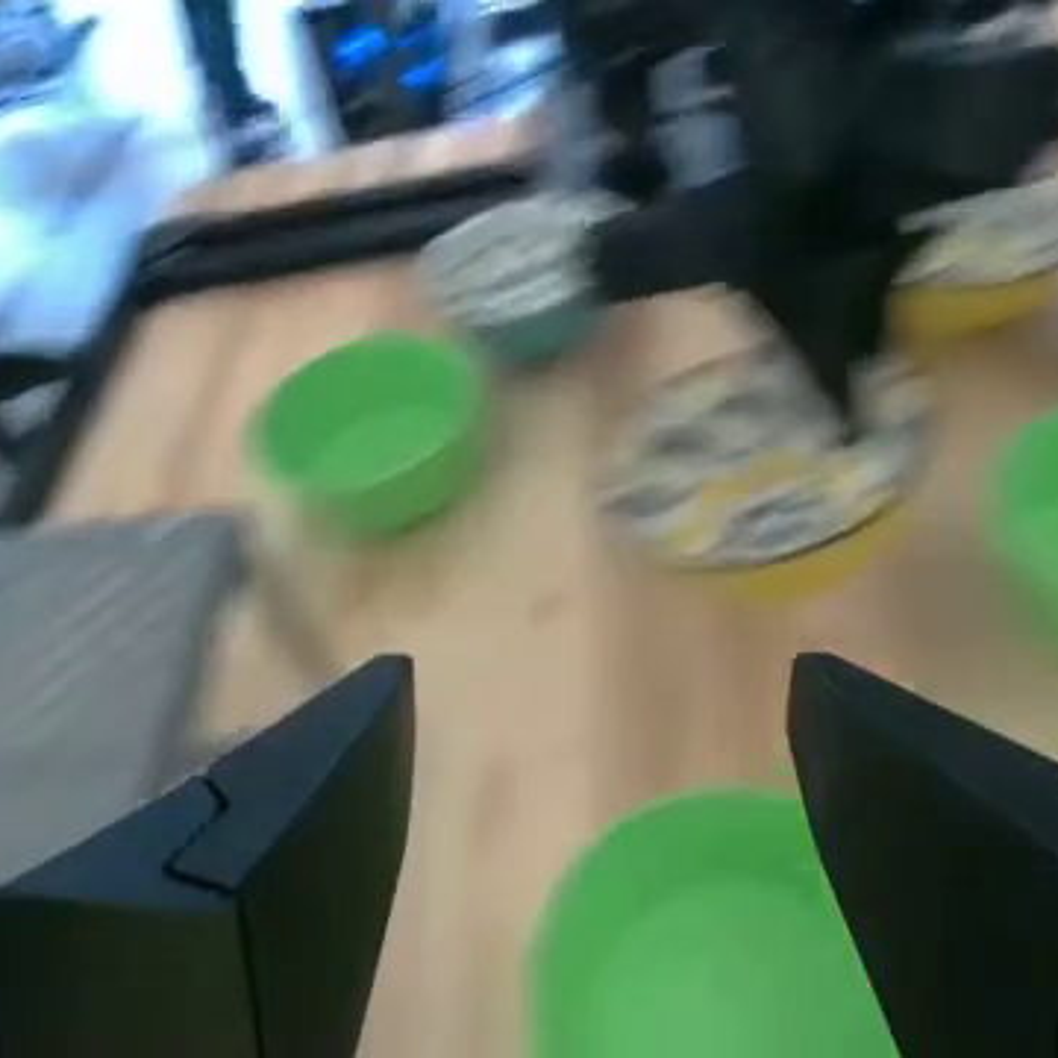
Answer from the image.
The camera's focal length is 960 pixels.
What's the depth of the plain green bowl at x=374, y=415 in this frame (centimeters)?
about 53 cm

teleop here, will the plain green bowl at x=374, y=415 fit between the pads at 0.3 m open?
yep

